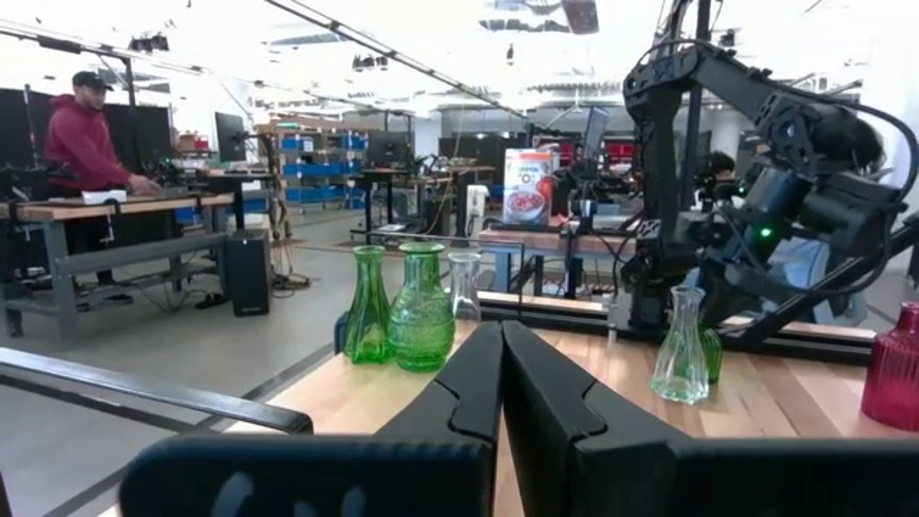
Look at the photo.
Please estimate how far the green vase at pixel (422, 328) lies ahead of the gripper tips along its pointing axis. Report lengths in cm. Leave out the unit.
35.2
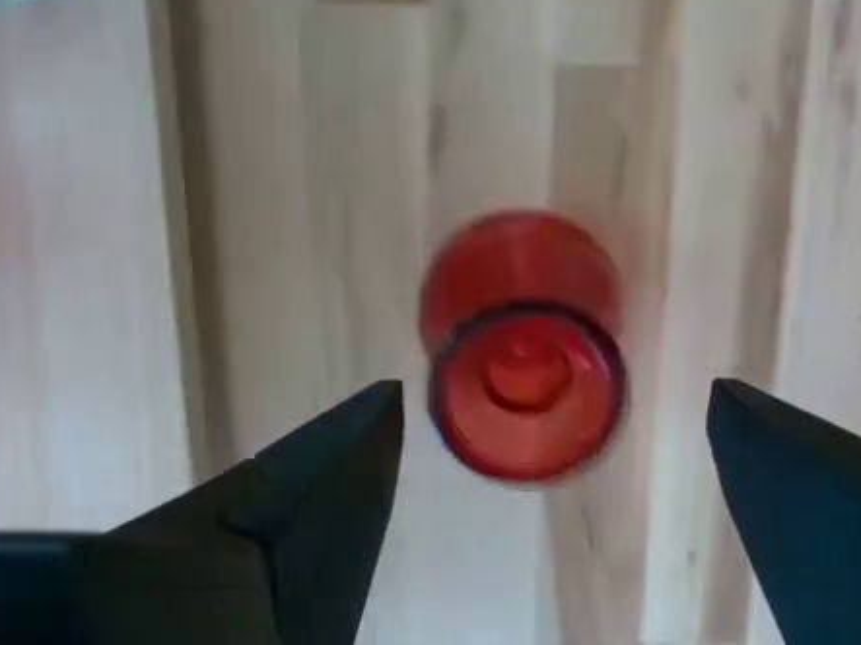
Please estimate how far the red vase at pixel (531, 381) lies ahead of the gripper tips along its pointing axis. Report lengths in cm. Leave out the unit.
3.3
